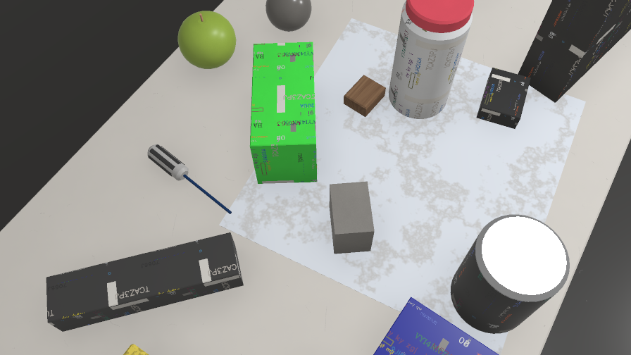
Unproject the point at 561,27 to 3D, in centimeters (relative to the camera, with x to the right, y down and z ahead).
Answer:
(25.4, -15.4, 57.7)

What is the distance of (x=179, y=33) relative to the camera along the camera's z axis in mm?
646

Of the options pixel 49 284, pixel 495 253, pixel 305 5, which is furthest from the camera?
pixel 305 5

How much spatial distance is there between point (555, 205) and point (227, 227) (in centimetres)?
34.3

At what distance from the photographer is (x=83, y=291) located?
1.680 feet

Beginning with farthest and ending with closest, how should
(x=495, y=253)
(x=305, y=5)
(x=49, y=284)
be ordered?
(x=305, y=5)
(x=49, y=284)
(x=495, y=253)

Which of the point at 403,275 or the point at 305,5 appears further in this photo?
the point at 305,5

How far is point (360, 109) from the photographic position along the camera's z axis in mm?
637

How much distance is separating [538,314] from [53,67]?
2.219 ft

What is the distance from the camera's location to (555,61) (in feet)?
2.006

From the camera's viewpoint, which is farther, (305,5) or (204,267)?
(305,5)

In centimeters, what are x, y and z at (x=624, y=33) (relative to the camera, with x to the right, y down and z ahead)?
(37.9, -17.7, 68.6)

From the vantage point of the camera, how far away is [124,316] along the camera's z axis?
53.6cm

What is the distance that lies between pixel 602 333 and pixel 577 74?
27.73 inches

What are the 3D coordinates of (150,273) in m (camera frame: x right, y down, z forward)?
(-0.153, 0.089, 0.520)

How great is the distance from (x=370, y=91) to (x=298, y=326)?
0.275 meters

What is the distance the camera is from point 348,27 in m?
0.713

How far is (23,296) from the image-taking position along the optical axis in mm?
547

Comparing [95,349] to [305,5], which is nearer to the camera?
[95,349]

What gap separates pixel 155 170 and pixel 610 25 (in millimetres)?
505

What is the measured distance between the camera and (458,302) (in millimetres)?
515

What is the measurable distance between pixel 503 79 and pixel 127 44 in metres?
0.567

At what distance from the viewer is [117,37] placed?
0.846 metres
